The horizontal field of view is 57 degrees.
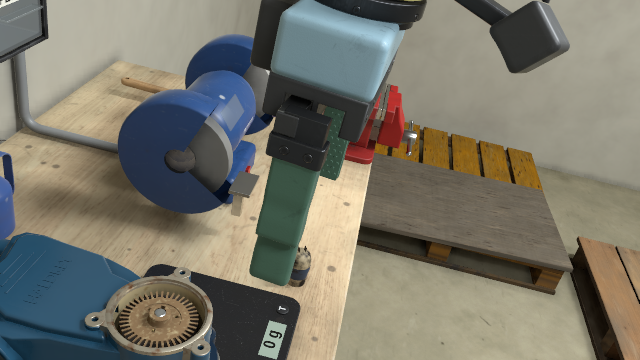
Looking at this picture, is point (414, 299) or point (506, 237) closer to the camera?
point (414, 299)

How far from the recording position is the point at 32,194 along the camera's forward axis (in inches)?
36.94

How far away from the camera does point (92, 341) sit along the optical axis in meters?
0.482

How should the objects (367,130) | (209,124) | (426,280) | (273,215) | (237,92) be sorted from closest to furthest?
(273,215), (209,124), (237,92), (367,130), (426,280)

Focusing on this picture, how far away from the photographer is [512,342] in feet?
7.098

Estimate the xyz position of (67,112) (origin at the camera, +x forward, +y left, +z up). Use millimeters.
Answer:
(1173, 502, 134)

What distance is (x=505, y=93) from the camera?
10.698ft

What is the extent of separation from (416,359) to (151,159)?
142.4cm

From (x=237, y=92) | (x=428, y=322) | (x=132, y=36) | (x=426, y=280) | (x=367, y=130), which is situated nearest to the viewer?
(x=237, y=92)

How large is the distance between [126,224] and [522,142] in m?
2.884

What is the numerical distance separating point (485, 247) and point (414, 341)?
1.733 feet

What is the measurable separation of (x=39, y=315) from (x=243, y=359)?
293mm

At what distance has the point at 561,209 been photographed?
306.5 centimetres

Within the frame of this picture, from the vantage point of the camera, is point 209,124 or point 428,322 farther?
point 428,322

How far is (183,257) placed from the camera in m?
0.881

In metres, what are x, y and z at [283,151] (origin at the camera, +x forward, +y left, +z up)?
(0.257, 0.016, 0.012)

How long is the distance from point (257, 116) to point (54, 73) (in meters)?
0.414

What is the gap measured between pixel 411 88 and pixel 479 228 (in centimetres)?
113.6

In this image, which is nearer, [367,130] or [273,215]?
[273,215]

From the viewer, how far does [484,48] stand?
315.7 cm

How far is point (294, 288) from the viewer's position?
2.853 ft

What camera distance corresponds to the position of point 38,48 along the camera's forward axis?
108.5cm

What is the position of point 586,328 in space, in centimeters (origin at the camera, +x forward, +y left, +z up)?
(230.8, -104.2, -58.1)
